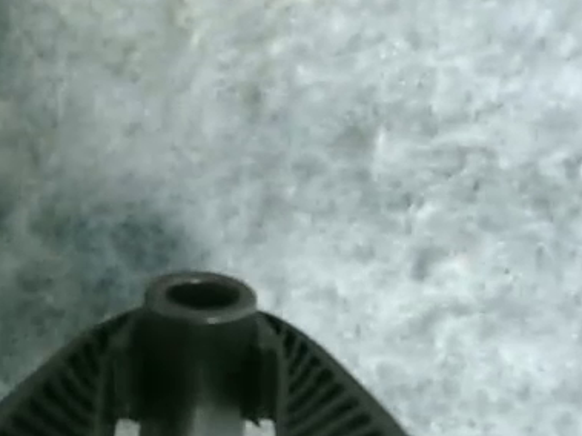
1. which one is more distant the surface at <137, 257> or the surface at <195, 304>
The surface at <137, 257>.
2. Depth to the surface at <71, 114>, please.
16.7 cm.
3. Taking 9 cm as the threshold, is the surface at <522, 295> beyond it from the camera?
Yes.
